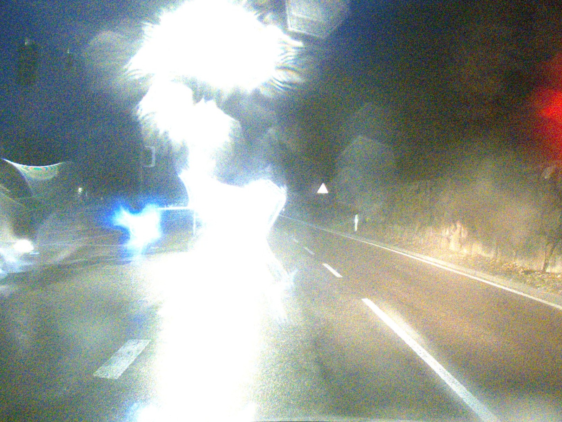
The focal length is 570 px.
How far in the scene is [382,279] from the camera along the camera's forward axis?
39.7 ft

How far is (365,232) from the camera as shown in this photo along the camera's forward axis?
29.1m

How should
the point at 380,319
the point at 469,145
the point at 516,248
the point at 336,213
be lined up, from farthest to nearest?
the point at 336,213 > the point at 469,145 > the point at 516,248 > the point at 380,319

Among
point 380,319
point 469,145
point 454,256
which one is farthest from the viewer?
point 469,145

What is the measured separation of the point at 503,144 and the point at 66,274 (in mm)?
18764

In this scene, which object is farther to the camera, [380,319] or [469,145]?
[469,145]

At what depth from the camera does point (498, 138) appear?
968 inches

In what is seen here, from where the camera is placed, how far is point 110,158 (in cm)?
1856

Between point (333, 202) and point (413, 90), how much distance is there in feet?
46.8

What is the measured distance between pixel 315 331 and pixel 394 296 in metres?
2.96

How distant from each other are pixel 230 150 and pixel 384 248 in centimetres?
920

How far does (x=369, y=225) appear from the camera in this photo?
1215 inches

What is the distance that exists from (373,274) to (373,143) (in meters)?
30.7

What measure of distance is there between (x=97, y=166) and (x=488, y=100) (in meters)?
16.9

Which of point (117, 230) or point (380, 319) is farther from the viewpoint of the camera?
point (117, 230)

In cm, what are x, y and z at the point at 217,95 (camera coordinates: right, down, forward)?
(-293, -511, 2652)

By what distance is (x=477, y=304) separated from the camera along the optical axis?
915 centimetres

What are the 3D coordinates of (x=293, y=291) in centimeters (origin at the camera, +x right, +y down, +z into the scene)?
(22, 138, 1018)

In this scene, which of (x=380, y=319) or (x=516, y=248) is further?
(x=516, y=248)

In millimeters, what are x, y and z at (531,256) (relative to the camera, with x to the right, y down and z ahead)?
(5651, 984, 12630)

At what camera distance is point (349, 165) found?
51.1m

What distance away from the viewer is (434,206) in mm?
20375

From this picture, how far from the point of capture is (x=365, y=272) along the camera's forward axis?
13.5m
